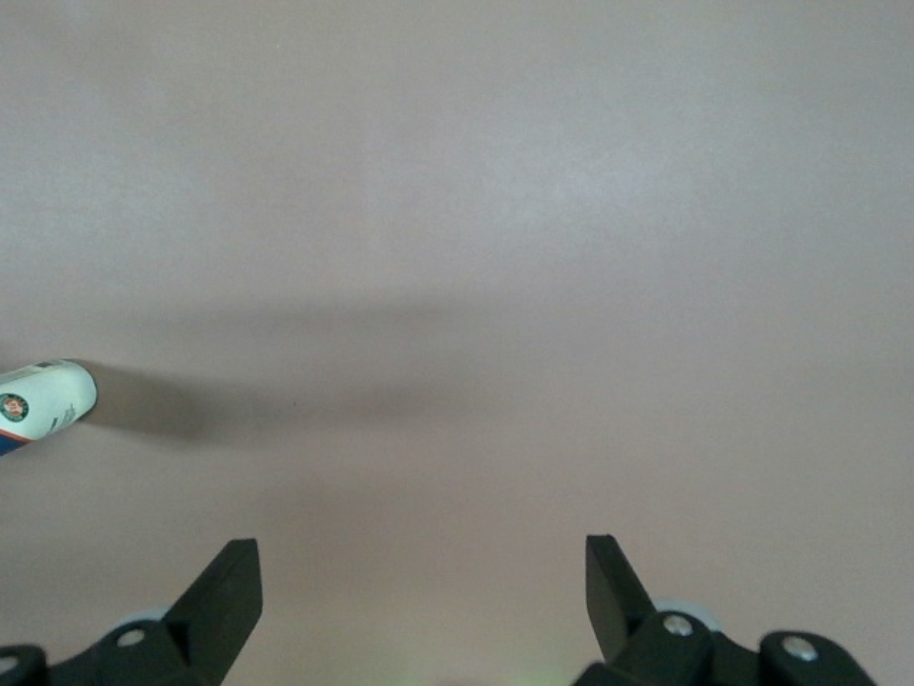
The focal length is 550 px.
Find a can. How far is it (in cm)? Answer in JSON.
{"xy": [46, 396], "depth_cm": 54.1}
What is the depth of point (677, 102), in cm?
53.9
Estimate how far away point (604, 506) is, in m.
0.625
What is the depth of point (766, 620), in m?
0.646
